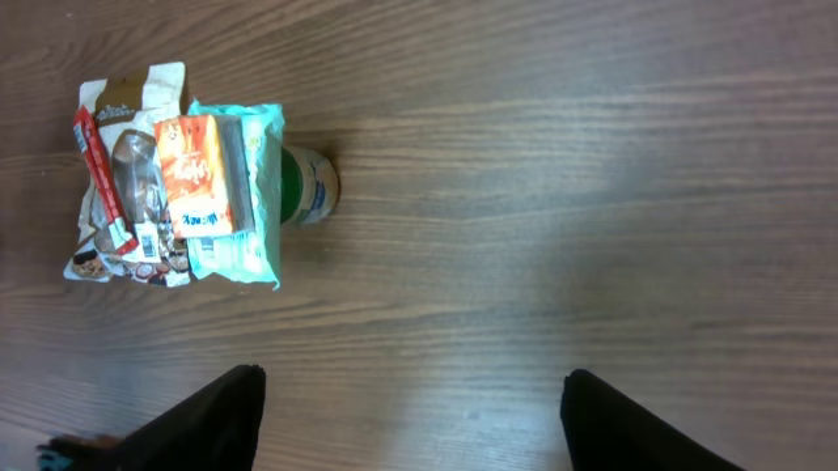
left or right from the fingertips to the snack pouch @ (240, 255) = left
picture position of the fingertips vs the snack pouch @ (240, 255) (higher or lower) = lower
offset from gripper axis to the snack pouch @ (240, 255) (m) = left 0.124 / down 0.066
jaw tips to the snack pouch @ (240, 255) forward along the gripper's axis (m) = 0.190
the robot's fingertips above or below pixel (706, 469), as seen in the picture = above
